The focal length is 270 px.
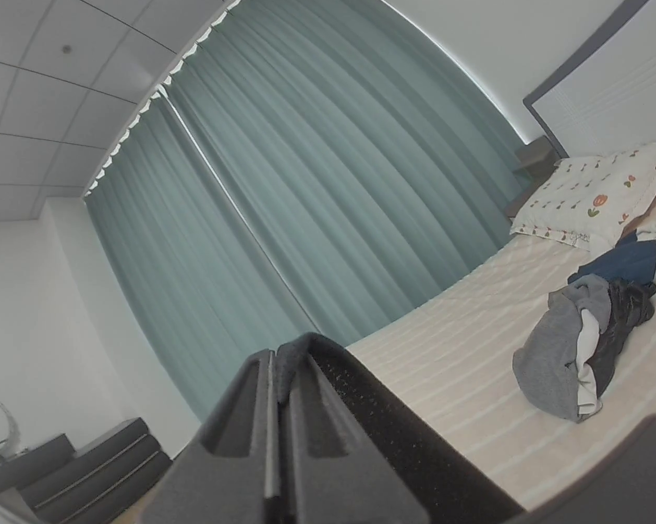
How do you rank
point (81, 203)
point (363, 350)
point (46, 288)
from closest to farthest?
point (363, 350) → point (46, 288) → point (81, 203)

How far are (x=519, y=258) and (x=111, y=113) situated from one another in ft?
9.820

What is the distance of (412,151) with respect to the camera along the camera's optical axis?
1511mm

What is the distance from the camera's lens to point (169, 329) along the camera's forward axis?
2197mm

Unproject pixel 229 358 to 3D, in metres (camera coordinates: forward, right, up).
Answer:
(2.085, -0.770, -0.810)

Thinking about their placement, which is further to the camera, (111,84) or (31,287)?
(31,287)

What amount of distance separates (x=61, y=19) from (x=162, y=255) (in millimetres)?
1989

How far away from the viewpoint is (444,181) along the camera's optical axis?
4.958ft

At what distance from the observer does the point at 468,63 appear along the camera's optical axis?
1.225 m

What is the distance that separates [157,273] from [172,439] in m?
1.556

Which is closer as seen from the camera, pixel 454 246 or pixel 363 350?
pixel 363 350

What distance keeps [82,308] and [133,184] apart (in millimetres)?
1285

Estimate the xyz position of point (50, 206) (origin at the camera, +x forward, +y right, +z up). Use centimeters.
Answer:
(182.3, -282.1, 46.0)

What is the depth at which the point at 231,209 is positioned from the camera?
72.12 inches

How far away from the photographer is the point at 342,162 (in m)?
1.607

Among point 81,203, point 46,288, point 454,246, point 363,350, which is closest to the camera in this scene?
point 363,350

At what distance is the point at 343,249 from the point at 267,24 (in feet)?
5.711

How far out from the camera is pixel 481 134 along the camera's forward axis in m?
1.411

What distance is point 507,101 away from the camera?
1199 mm

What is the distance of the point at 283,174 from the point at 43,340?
102.15 inches

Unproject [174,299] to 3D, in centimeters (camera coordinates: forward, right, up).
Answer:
(211.3, -129.8, -36.3)

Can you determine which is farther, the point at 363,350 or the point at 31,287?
the point at 31,287

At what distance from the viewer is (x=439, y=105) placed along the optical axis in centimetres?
142.1
